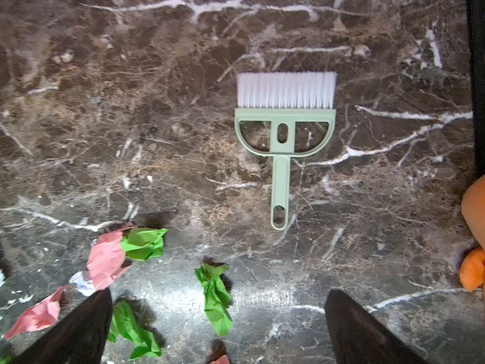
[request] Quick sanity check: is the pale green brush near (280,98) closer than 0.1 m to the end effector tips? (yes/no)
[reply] No
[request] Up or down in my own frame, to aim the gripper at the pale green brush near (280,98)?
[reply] Up
